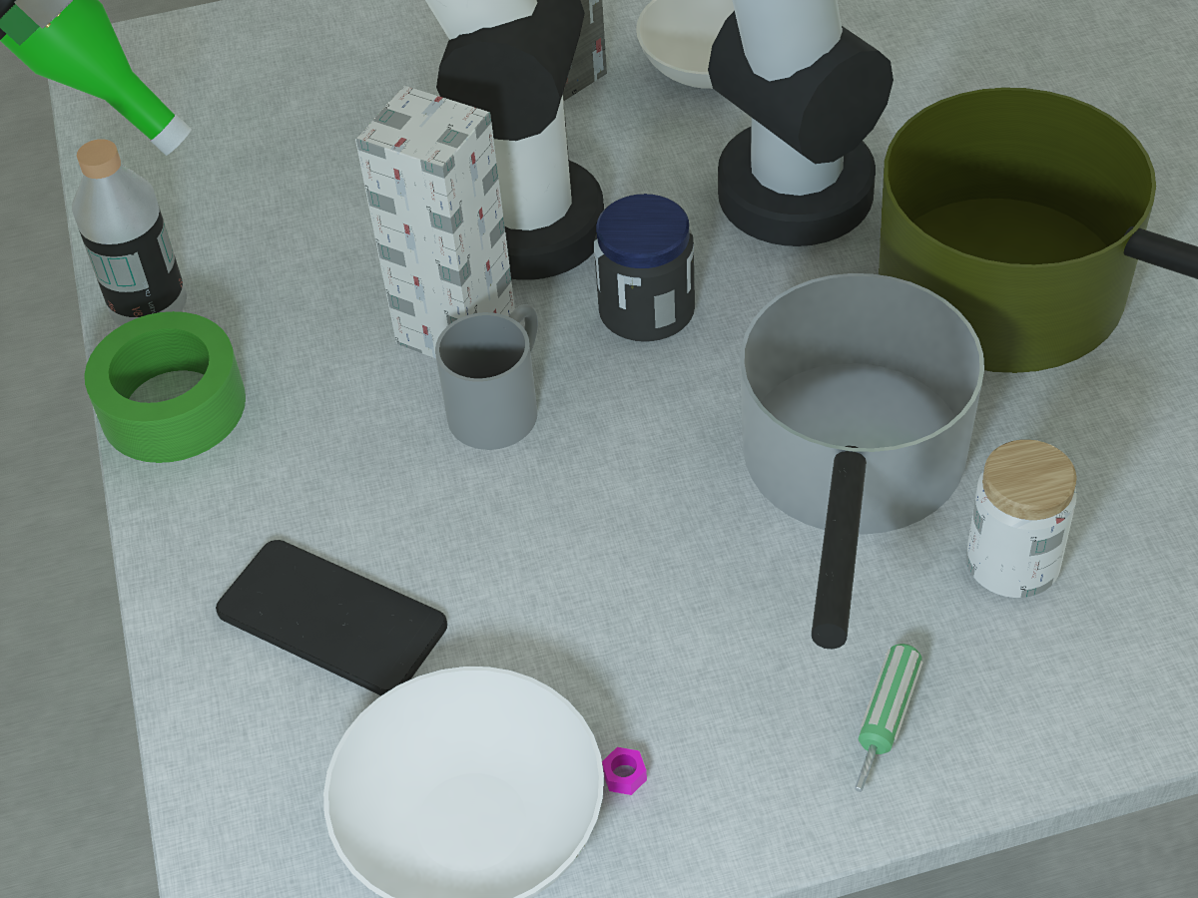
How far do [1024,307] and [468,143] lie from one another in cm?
42.1

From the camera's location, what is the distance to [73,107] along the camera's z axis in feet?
5.506

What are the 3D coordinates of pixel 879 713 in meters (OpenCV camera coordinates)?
(0.181, 0.171, 1.200)

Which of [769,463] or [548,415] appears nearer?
[769,463]

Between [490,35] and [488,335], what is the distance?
220 mm

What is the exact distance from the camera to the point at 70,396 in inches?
89.66

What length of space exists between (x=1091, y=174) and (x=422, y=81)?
1.960 feet

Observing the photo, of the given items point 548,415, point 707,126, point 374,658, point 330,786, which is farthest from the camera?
point 707,126

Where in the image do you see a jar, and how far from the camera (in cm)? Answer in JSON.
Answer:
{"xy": [1021, 518], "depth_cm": 121.1}

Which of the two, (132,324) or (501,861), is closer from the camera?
(501,861)

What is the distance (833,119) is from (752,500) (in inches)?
12.13

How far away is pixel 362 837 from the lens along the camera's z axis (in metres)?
1.165

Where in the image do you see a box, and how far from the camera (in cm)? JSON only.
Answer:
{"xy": [435, 215], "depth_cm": 132.2}

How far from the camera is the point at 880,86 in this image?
56.60 inches

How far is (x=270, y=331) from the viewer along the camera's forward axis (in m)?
1.483

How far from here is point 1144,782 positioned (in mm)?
1184

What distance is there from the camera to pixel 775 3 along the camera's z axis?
1.339 m

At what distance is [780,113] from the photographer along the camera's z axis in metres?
1.416

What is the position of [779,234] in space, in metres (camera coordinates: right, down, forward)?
(0.146, -0.173, 1.502)
